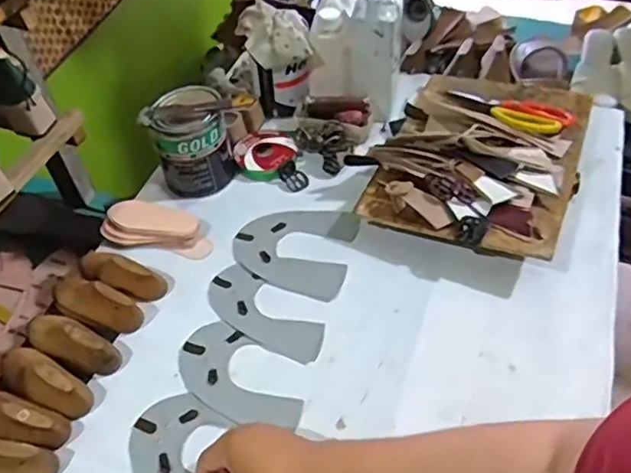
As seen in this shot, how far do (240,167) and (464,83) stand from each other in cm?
40.3

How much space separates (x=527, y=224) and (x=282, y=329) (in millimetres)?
338

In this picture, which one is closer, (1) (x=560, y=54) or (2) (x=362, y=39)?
(2) (x=362, y=39)

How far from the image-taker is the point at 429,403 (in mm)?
690

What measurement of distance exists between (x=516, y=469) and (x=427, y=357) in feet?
0.91

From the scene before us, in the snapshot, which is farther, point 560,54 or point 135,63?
point 135,63

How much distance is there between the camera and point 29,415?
633mm

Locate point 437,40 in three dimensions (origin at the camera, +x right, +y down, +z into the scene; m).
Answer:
(0.296, -0.475, 1.466)

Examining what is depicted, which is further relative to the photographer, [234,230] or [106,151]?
[106,151]

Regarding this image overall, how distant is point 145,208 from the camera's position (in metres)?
0.87

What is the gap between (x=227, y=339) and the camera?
0.74 m

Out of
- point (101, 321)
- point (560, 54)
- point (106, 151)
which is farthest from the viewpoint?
point (106, 151)

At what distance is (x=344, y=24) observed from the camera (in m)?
0.93

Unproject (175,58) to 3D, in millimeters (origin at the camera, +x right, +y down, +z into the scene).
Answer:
(-418, -531, 1781)

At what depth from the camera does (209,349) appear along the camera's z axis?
734 millimetres

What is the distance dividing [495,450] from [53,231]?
858mm

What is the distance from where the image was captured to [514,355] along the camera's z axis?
71.7cm

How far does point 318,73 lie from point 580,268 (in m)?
0.49

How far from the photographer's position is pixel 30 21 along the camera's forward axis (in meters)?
1.22

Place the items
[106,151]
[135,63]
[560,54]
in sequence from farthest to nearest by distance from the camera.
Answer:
[135,63] > [106,151] > [560,54]

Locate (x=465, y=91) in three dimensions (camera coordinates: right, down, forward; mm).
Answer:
(245, -238, 988)

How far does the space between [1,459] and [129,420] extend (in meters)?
0.13

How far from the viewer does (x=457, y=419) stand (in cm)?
68.1
